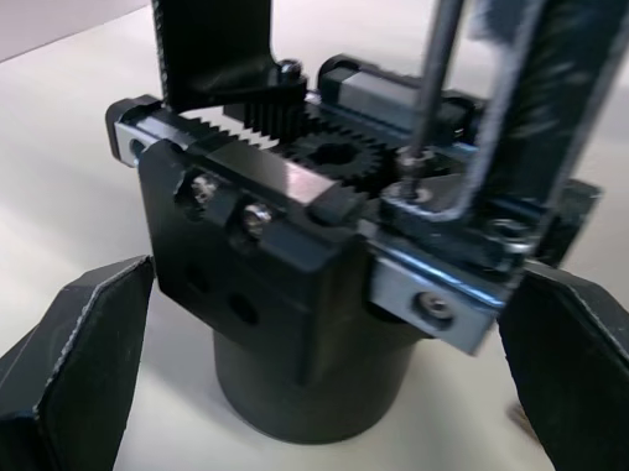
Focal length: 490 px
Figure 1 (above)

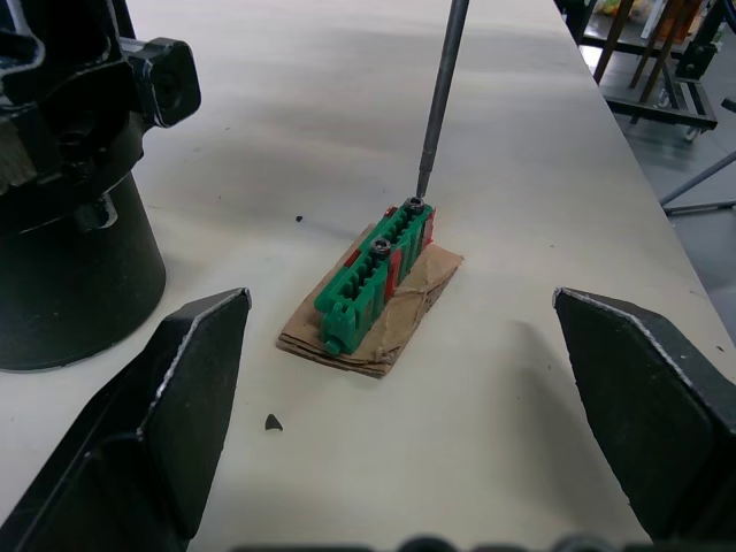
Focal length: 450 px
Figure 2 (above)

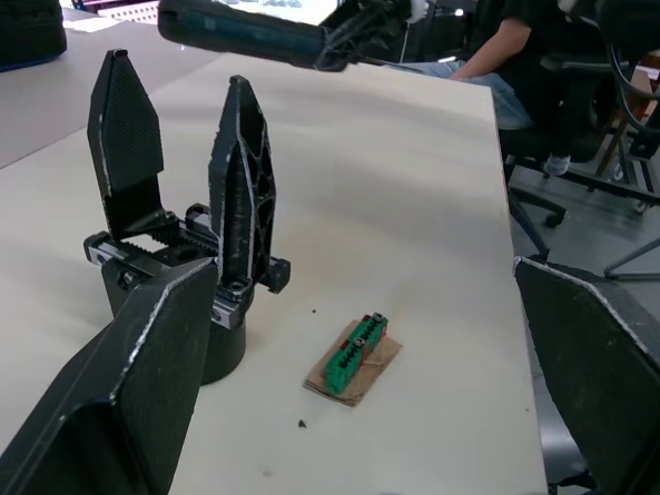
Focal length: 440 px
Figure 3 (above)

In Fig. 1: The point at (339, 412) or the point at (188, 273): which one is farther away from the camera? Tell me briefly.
The point at (339, 412) is deeper.

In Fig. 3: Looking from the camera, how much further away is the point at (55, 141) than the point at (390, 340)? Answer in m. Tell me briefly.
The point at (55, 141) is 0.129 meters farther back.

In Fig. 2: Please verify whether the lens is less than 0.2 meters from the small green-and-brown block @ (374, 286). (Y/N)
Y

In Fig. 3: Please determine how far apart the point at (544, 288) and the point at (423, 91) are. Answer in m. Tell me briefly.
Around 0.556 meters.

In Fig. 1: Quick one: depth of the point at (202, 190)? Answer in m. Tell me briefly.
The point at (202, 190) sits about 0.073 meters away.

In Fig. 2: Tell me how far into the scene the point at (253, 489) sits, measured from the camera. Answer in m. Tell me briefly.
Around 0.083 meters.

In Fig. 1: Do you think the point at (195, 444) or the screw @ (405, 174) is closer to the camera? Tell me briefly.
That's the screw @ (405, 174).

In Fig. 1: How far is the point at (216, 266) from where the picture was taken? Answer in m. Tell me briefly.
Estimated at 0.073 meters.

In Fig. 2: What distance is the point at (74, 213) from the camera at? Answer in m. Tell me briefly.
0.080 meters, roughly.

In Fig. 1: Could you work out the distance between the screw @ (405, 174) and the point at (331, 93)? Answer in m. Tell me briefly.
Somewhere around 0.037 meters.

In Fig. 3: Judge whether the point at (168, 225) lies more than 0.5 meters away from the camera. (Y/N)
N

